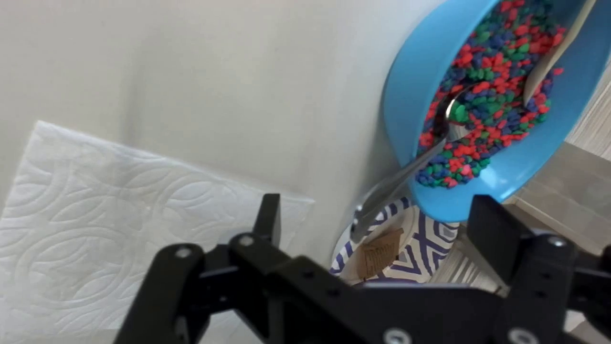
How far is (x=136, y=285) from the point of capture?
0.756ft

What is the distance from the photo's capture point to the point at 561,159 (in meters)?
0.421

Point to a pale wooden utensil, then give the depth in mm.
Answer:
[555, 57], 232 mm

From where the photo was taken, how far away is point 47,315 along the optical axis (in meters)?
0.208

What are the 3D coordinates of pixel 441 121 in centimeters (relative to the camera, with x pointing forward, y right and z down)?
(25.2, 9.6, -3.7)

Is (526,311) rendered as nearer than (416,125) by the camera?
Yes

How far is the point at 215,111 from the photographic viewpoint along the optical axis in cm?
19.5

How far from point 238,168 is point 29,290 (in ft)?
0.436

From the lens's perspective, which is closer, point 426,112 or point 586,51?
point 426,112

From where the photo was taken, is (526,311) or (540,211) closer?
(526,311)

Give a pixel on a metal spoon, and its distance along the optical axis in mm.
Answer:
(415, 165), 211 mm

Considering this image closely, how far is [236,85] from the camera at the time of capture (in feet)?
0.633

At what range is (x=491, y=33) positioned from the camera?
0.701 feet

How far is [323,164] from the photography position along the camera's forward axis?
25.6cm

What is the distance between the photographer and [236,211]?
0.237 meters

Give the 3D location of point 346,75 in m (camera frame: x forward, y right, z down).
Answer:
(0.224, 0.025, -0.063)

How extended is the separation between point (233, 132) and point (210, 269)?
0.113 metres

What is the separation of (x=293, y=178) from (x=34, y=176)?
0.146 metres

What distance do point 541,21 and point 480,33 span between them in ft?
0.197

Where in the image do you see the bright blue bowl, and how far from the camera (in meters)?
(405, 90), 0.204 meters
